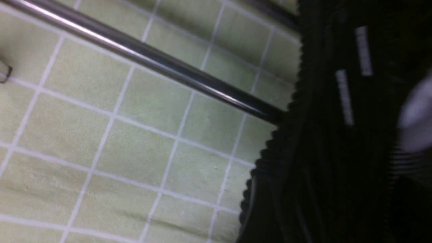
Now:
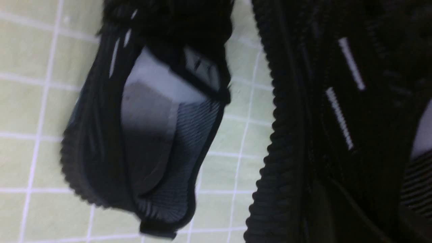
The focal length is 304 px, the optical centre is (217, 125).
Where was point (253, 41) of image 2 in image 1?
out of view
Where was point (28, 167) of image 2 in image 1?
out of view
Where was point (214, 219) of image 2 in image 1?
out of view
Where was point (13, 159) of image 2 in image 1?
out of view
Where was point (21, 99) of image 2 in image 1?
out of view
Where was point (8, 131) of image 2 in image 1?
out of view
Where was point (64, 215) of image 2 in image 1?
out of view
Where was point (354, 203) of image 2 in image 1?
on the gripper
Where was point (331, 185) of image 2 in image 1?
on the gripper
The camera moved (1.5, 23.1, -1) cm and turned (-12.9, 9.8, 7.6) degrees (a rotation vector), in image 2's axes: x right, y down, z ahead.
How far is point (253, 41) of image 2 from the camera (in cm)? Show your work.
Same point in image 1: out of view, so can't triangulate
Depth by eye ≈ 32.7 cm
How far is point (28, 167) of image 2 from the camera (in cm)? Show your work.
Same point in image 1: out of view, so can't triangulate
Depth by eye ≈ 22.7 cm
